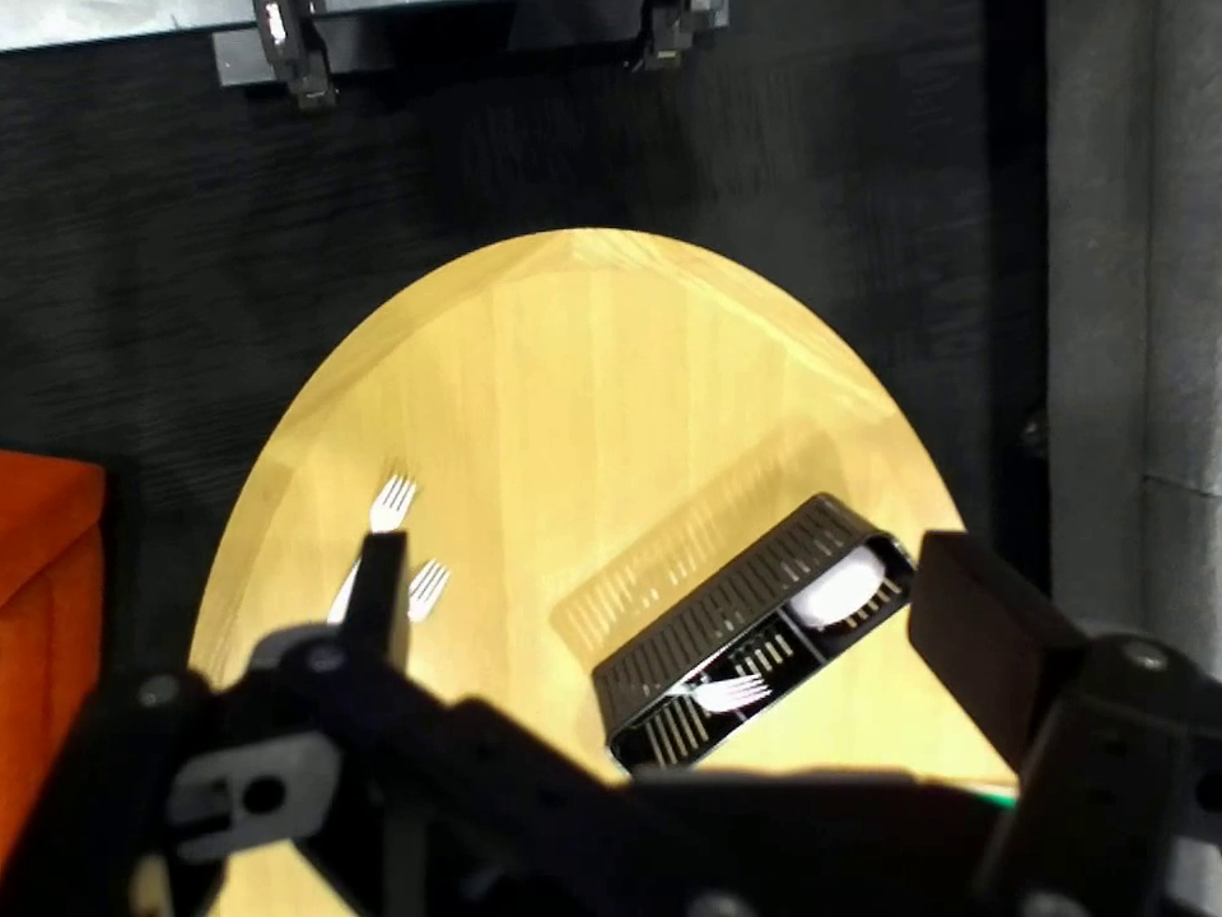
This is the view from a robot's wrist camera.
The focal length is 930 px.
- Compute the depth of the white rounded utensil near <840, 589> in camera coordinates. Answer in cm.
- roughly 70.4 cm
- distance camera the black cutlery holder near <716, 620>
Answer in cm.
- roughly 72.2 cm
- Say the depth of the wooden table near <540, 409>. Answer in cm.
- roughly 74.6 cm
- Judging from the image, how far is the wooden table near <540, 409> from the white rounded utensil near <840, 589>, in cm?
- roughly 26.6 cm
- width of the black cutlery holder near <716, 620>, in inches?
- roughly 4.3 in
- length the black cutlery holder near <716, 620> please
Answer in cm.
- roughly 27.4 cm
